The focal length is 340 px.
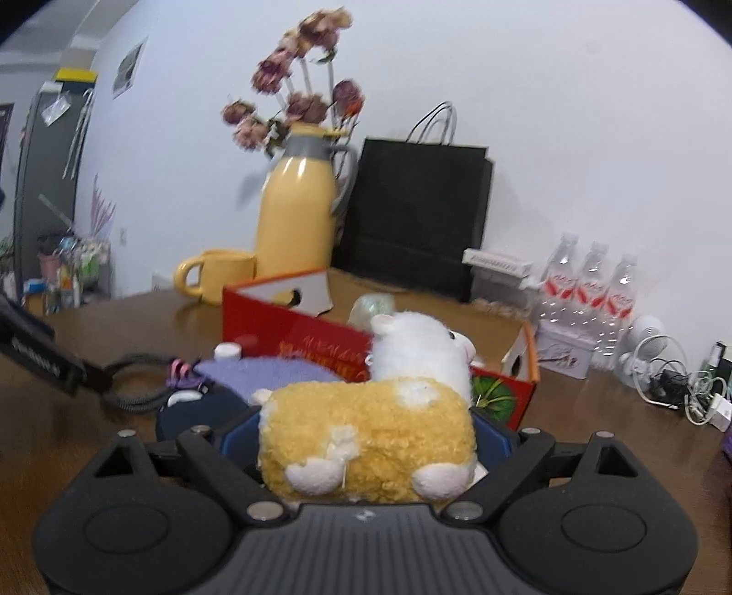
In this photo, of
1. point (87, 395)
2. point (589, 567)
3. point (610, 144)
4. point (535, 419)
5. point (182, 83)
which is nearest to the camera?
point (589, 567)

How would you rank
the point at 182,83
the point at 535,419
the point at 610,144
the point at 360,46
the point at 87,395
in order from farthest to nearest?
the point at 182,83, the point at 360,46, the point at 610,144, the point at 535,419, the point at 87,395

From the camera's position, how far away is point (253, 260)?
52.9 centimetres

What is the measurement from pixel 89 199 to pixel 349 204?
81.13 inches

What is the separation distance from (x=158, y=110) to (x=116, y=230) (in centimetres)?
66.0

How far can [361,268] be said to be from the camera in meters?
0.636

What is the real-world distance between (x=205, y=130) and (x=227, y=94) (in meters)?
0.148

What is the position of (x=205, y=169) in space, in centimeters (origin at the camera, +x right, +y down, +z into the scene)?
(-53.7, -53.7, 95.1)

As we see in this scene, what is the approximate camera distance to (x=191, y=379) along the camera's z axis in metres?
0.254

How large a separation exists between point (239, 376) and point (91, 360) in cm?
19.3

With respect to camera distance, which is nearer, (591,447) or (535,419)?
(591,447)

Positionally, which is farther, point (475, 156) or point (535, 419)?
point (475, 156)

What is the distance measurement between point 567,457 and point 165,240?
4.585 feet

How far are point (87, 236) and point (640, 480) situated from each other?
2414mm

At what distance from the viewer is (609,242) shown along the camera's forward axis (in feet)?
1.649

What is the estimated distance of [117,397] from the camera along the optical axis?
22.4 centimetres

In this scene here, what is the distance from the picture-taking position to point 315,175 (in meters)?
0.510

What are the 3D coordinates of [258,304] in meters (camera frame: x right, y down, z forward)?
(-0.107, -0.026, 0.327)

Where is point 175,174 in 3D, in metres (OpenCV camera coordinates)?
(-0.715, -0.585, 1.035)

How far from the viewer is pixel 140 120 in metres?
1.127

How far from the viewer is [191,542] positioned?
4.3 cm

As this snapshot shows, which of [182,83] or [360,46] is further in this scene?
[182,83]

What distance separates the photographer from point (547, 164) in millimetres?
526
